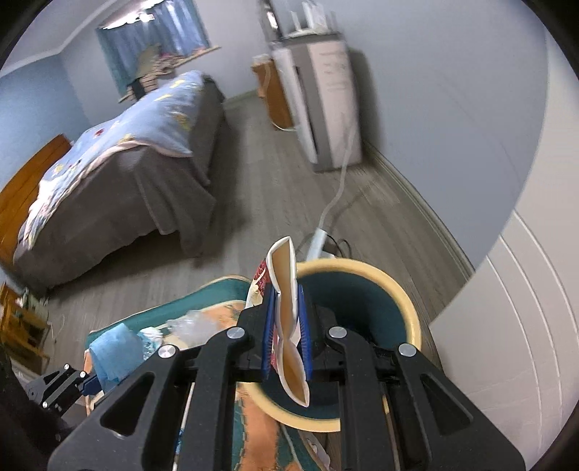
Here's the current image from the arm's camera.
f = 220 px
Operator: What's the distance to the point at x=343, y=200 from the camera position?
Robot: approx. 81.5 cm
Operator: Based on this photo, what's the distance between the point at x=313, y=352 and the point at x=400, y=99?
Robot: approx. 73.1 cm
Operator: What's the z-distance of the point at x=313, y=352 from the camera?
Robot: approx. 6.9 cm
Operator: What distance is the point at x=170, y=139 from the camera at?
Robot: approx. 65.5 cm
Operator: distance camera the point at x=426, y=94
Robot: approx. 39.3 cm
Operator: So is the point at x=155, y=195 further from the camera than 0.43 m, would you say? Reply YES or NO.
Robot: YES
